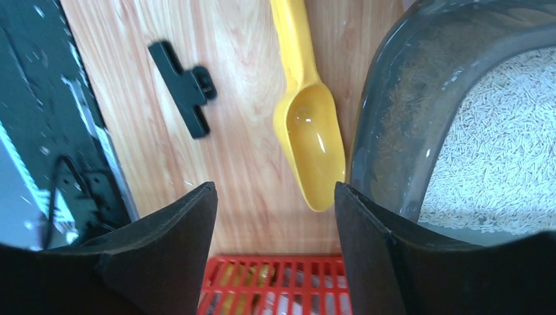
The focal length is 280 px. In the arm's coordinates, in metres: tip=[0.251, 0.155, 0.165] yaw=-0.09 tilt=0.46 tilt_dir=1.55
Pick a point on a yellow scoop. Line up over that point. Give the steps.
Yellow scoop: pixel (305, 119)
Spot straight below the gripper: (274, 126)
Error right in the picture ≈ 0.028 m
Error up in the picture ≈ 0.000 m
Picture right, in the arm's axes = (cos(yaw), sin(yaw)) = (cos(-0.09), sin(-0.09)) = (0.996, -0.090)
Picture up, in the arm's axes = (-sin(yaw), cos(yaw)) = (0.090, 0.996)
Move = error right × picture right + error up × picture up = 0.028 × (0.996, -0.090) + 0.000 × (0.090, 0.996) = (0.028, -0.003) m
Target = tip + move = (0.251, 0.155) + (0.028, -0.003) = (0.279, 0.152) m
Distance to move = √(0.028² + (-0.003)²) = 0.028 m
Lined up before moving (within 0.02 m)? 0.028 ≥ 0.02, so no
